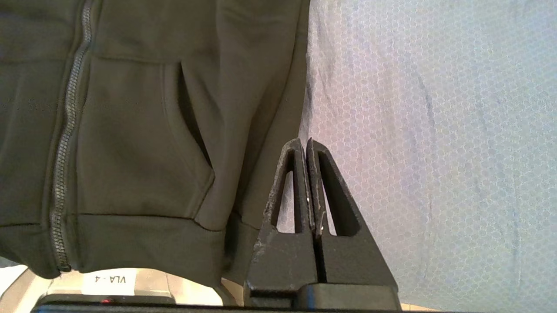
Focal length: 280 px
Measure the spot at pixel (307, 48) to the spot at pixel (126, 180), straight line. (Unit: inches) Format: JSON
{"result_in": 8.6}
please estimate depth for the spot at pixel (369, 18)
(Unit: inches) Format: JSON
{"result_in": 11.9}
what is distance of the spot at pixel (41, 115) to the camera
(Unit: inches) Format: JSON
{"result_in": 10.9}
Tell me how far into the scene the spot at pixel (307, 48) sits, measured from the camera. (Unit: inches) Format: JSON
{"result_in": 11.3}
Find the depth of the spot at pixel (272, 125). (Unit: inches) Format: JSON
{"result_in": 10.1}
